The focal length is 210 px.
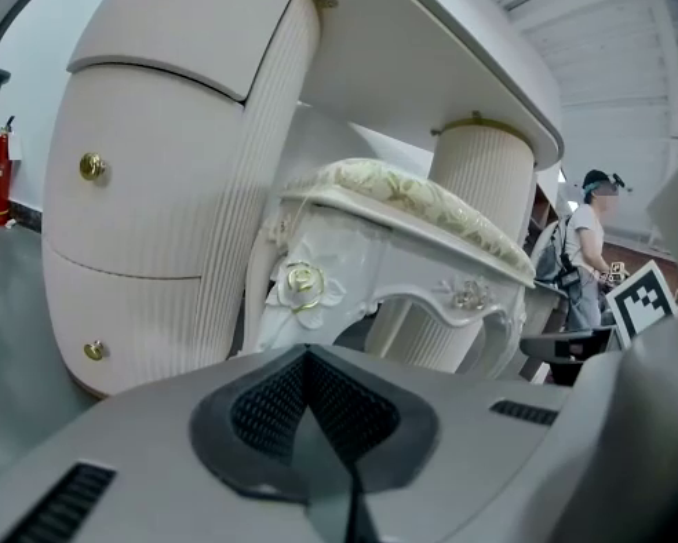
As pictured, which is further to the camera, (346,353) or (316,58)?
(316,58)

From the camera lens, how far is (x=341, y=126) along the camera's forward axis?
64.5cm

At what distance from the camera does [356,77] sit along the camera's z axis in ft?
1.199

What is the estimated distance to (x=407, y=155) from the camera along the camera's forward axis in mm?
770

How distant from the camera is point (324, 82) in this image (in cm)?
40.0

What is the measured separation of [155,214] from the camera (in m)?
0.210

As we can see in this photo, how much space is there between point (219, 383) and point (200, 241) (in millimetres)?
286

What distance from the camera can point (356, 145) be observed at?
2.358 feet

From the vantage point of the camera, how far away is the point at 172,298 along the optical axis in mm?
276

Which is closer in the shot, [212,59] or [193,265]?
[212,59]

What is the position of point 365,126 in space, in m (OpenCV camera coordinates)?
(0.107, -0.487, 0.610)

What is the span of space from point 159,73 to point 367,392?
1.199ft

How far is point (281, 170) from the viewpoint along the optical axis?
73.3 centimetres

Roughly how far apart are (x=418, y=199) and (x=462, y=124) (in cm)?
50.2

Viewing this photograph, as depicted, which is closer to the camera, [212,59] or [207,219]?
[212,59]

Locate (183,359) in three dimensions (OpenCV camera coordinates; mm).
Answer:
(-297, 185, 332)

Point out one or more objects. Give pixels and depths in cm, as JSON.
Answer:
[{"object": "stool", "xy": [412, 192], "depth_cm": 12.8}]

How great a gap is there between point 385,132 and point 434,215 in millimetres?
643
